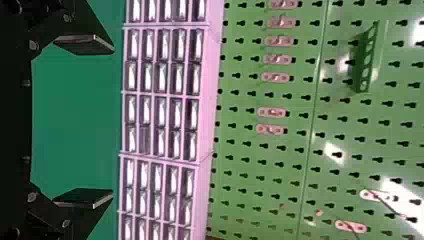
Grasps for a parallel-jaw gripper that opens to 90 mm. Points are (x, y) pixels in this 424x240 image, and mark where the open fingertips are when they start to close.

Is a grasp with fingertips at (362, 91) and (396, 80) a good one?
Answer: No

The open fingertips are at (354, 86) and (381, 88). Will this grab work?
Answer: No

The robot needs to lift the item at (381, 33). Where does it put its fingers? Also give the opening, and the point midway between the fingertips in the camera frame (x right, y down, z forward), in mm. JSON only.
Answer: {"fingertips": [[355, 65], [387, 52]], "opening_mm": 69, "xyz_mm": [374, -149, 506]}

